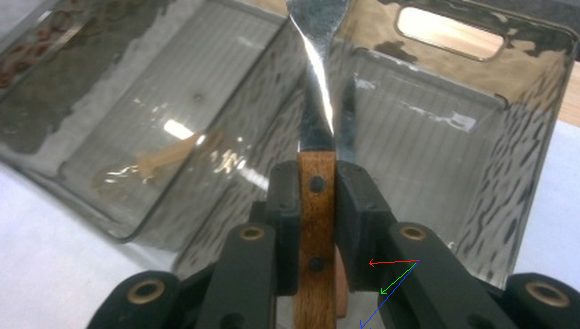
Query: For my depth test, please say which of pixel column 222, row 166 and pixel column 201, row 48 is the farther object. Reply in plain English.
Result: In this photo, of pixel column 222, row 166 and pixel column 201, row 48, the more distant one is pixel column 201, row 48.
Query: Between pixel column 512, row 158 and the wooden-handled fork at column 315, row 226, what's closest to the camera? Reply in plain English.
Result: Measured from the camera, the closer of pixel column 512, row 158 and the wooden-handled fork at column 315, row 226 is the wooden-handled fork at column 315, row 226.
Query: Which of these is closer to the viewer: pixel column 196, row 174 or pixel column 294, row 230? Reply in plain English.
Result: Measured from the camera, the closer of pixel column 196, row 174 and pixel column 294, row 230 is pixel column 294, row 230.
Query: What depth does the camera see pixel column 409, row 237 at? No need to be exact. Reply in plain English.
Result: The distance between the camera and pixel column 409, row 237 comes out to 7 centimeters.
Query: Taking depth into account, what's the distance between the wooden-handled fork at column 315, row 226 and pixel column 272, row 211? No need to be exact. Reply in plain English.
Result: The Euclidean distance from the wooden-handled fork at column 315, row 226 to pixel column 272, row 211 measures 2 centimeters.
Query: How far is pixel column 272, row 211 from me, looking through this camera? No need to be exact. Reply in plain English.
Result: The estimated depth of pixel column 272, row 211 from the camera is 7 centimeters.
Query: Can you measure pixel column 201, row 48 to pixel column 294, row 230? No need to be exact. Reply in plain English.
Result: The segment joining pixel column 201, row 48 and pixel column 294, row 230 has a length of 30 centimeters.
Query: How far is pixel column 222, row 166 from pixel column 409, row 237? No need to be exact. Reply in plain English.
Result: The distance separating pixel column 222, row 166 and pixel column 409, row 237 is roughly 18 centimeters.
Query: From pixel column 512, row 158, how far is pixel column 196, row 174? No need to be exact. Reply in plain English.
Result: Measured point to point, pixel column 512, row 158 and pixel column 196, row 174 are 22 centimeters apart.
